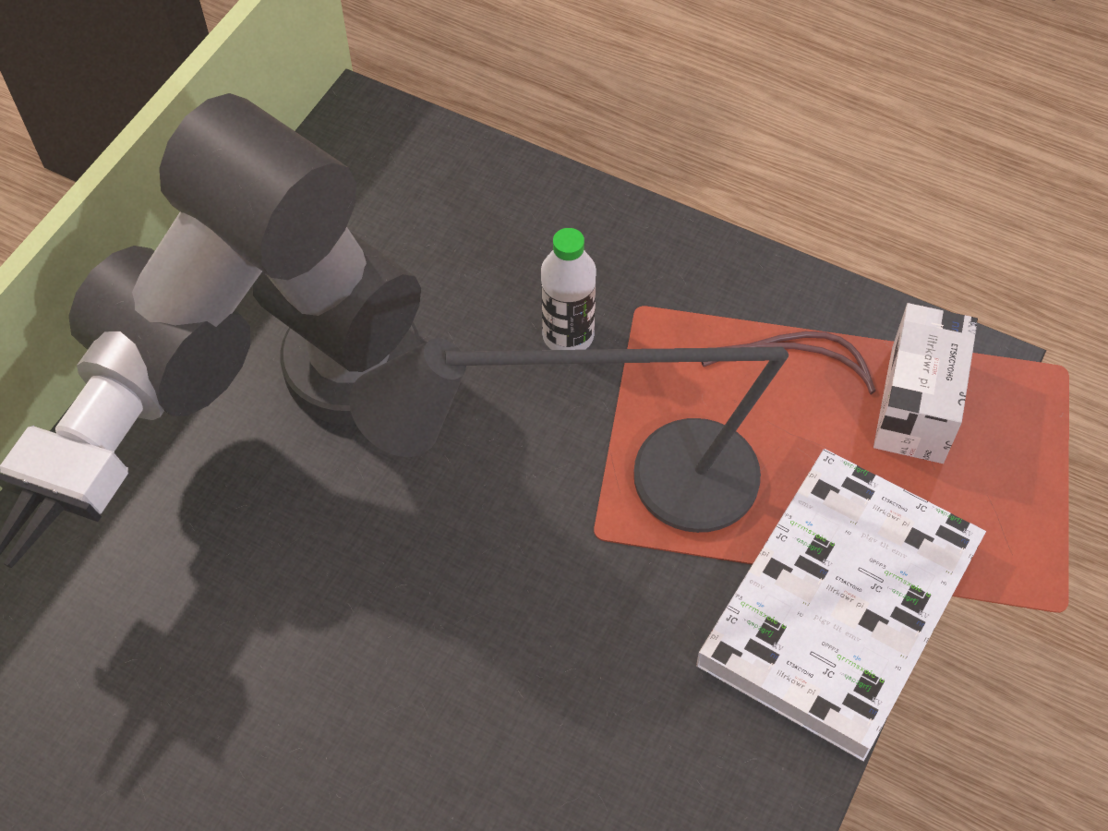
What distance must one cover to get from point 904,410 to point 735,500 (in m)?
0.182

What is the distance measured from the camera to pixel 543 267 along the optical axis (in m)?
1.471

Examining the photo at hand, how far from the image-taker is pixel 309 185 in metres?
1.186

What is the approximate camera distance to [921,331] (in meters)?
1.467

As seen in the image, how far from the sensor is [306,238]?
1.226 meters

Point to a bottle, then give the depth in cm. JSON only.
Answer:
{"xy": [568, 293], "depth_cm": 146.2}

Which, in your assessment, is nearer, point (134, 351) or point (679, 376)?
point (134, 351)

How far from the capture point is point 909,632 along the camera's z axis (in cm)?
135.4

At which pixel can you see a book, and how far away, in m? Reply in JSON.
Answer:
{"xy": [840, 603], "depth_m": 1.369}

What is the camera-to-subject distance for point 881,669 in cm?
133.5

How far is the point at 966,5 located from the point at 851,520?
1.763 m

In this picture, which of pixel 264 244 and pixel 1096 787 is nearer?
pixel 264 244

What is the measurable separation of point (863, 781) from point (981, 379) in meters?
0.768

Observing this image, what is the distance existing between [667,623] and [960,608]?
3.122 feet

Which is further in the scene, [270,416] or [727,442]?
[270,416]

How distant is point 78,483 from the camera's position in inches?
49.25

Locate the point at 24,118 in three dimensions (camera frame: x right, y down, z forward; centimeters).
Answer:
(-90.1, -50.5, 253.8)

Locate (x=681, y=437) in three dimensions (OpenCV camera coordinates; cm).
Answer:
(12.7, 2.2, 147.9)

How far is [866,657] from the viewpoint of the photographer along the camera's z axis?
1.341 metres
